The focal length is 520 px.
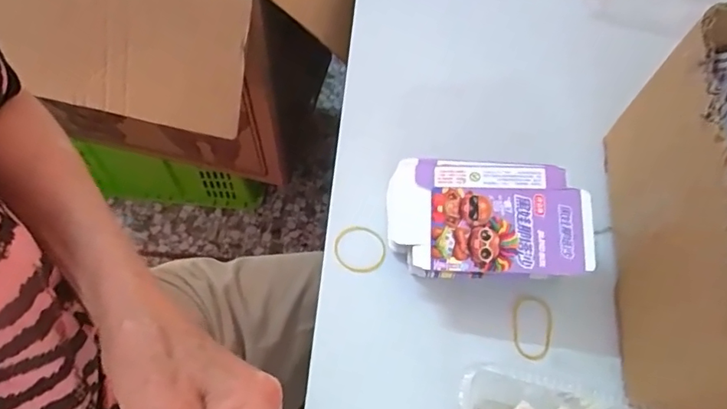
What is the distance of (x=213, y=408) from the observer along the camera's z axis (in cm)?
22.9

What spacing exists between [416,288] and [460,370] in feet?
0.245

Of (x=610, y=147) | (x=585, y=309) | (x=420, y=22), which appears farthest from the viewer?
(x=420, y=22)

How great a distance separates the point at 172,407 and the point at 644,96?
42.0cm

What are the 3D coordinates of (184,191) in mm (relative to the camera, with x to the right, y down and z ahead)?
(-416, -29, 1202)

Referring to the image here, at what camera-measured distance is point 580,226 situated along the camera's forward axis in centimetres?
39.2

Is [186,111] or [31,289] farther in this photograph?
[186,111]

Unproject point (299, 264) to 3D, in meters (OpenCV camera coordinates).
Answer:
(-0.072, 0.068, 0.580)

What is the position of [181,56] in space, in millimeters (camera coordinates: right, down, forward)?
(-222, -181, 637)

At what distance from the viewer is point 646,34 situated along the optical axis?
1.872ft

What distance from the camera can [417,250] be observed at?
0.404 meters

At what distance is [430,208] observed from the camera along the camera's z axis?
40.8cm

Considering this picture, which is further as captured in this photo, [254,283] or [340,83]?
[340,83]

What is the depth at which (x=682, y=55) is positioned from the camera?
383mm

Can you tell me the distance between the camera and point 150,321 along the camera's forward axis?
240 mm

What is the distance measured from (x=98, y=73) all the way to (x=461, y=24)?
45.1cm

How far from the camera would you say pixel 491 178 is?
41.1cm

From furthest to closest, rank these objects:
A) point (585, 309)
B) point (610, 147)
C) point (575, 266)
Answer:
1. point (610, 147)
2. point (585, 309)
3. point (575, 266)

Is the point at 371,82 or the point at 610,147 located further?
the point at 371,82

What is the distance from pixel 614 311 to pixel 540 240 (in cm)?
11.5

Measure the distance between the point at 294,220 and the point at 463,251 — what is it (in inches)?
32.95

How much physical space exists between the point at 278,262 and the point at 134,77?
0.993 ft

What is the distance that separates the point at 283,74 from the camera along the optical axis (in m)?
1.355
